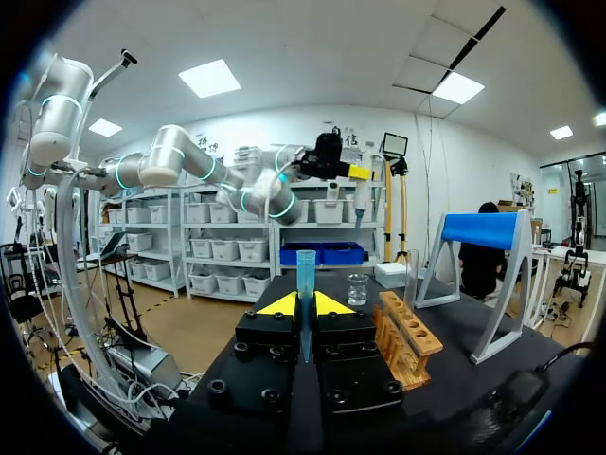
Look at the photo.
> How much greater is the camera distance to pixel (454, 123) than to pixel (195, 352)?
Options: 0.6 m | 1.3 m | 2.7 m
1.3 m
> How much greater is the camera distance to pixel (239, 318) than to pixel (282, 288)?
Options: 0.6 m | 1.1 m
1.1 m
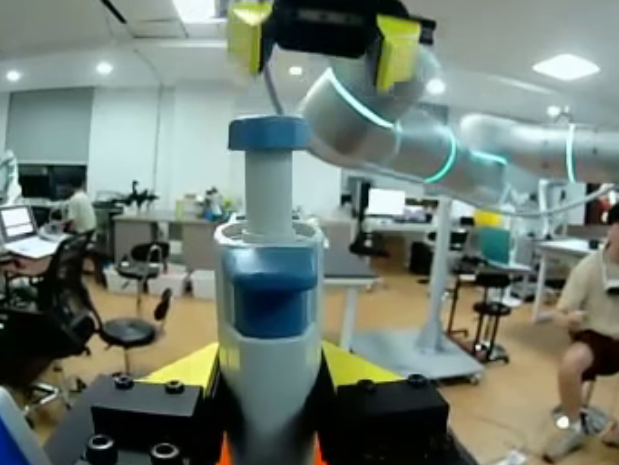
> How much greater is the camera distance to pixel (0, 118) than to pixel (155, 15)?
Options: 0.8 m | 0.2 m | 1.7 m | 0.4 m
1.7 m
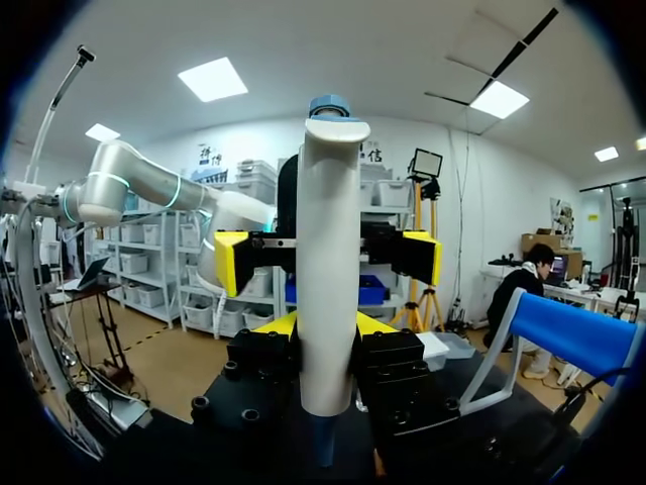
> How much greater is the camera distance to pixel (151, 262) than to pixel (197, 206)?
Options: 1.8 m | 2.8 m | 1.2 m
1.8 m
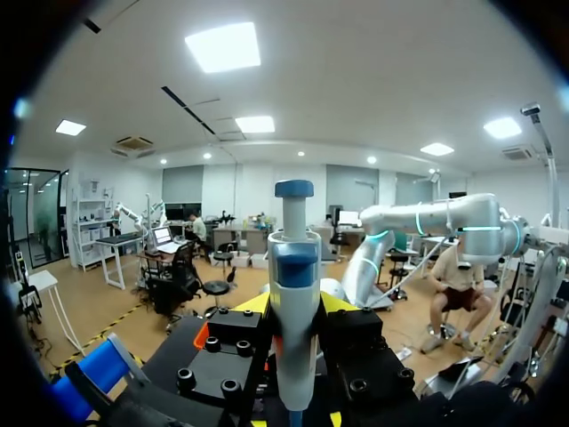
> How much greater is the camera distance to pixel (327, 231) than to pixel (147, 123)?
Options: 1.9 m | 2.8 m | 6.0 m | 4.1 m
2.8 m
